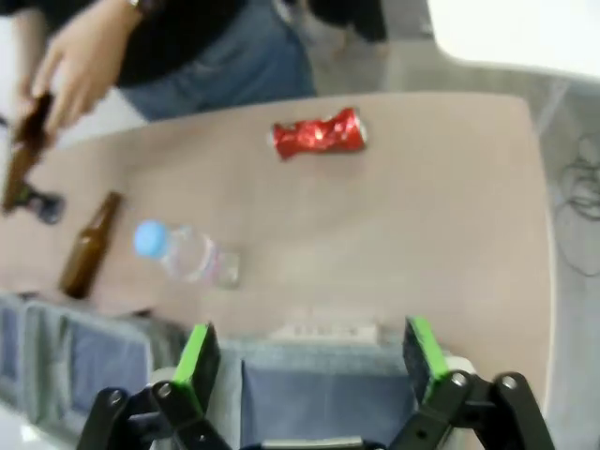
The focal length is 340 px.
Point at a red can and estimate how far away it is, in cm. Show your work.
Location: (340, 133)
Endpoints: (274, 146), (363, 127)
Apparent size = √((363 − 274)² + (146 − 127)²) = 91 px
Actual size ≈ 11.9 cm
Distance from the camera = focal length × actual size / apparent size = 340 × 11.9 / 91 = 44.5 cm
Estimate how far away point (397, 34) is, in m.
1.566
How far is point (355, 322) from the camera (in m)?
0.383
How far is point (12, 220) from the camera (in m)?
0.665
